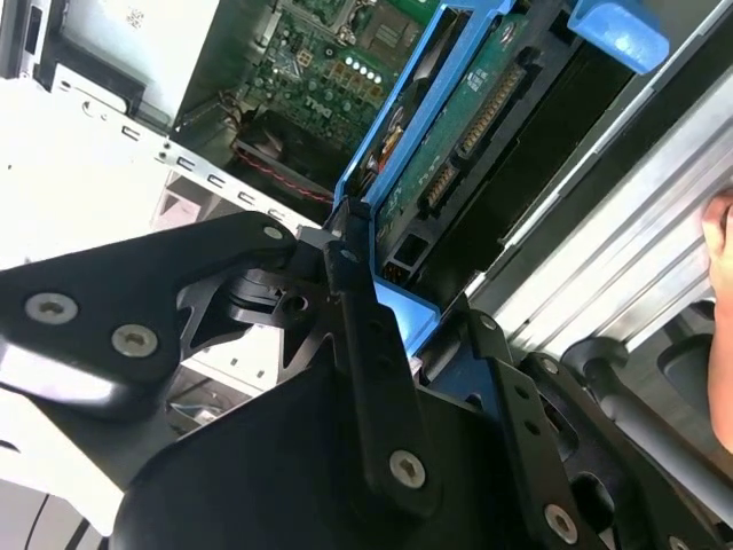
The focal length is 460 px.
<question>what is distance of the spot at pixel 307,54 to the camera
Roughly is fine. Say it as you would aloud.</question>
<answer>Thirty-nine centimetres.</answer>
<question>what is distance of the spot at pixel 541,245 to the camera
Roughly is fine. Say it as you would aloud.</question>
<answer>Thirty-one centimetres.</answer>
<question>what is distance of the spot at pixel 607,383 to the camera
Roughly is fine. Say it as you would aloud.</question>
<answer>Fifty-four centimetres.</answer>
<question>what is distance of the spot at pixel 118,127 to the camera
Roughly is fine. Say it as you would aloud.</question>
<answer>Twenty-eight centimetres.</answer>
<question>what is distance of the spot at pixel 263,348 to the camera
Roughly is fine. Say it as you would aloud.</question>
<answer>Sixty centimetres.</answer>
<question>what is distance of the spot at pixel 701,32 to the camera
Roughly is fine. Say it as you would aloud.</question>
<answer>Twenty-four centimetres.</answer>
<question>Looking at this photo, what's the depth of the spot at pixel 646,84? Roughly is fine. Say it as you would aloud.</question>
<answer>Twenty-six centimetres.</answer>
